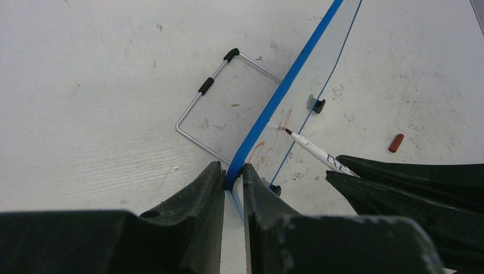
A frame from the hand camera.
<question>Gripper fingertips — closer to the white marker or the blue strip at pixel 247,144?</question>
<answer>the blue strip</answer>
